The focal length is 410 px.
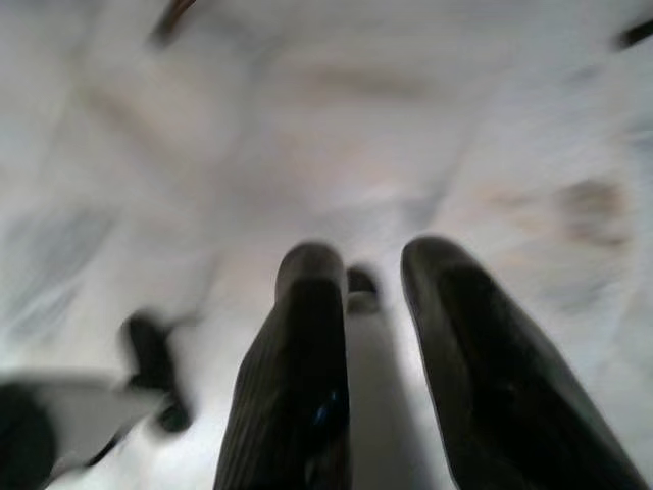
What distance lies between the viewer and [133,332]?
645 mm

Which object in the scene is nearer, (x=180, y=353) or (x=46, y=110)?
(x=180, y=353)

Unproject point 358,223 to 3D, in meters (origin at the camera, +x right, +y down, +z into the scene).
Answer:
(0.047, -0.026, 0.618)

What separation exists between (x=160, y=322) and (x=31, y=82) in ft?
1.952

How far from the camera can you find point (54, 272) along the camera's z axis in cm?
68.0

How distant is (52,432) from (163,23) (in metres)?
0.646

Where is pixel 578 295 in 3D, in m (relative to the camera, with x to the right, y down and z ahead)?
(0.365, 0.080, 0.593)

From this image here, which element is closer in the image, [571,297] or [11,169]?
[571,297]

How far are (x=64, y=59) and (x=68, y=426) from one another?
77.6cm

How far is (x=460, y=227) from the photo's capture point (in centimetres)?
60.5

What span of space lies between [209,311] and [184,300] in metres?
0.046

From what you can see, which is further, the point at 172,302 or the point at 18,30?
the point at 18,30

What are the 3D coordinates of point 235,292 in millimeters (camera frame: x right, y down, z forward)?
(-143, 81, 641)

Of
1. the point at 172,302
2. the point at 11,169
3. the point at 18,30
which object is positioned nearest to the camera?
the point at 172,302

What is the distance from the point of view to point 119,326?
66.3cm

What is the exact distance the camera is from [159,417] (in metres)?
0.653

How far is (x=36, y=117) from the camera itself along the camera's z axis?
31.74 inches

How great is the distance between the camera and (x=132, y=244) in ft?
2.185

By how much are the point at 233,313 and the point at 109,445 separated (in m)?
0.244

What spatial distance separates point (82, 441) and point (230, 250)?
324mm

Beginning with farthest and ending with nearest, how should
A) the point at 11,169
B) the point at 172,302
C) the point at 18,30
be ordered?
the point at 18,30, the point at 11,169, the point at 172,302

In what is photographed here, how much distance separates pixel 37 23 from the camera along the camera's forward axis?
0.852 m

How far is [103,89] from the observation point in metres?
0.802
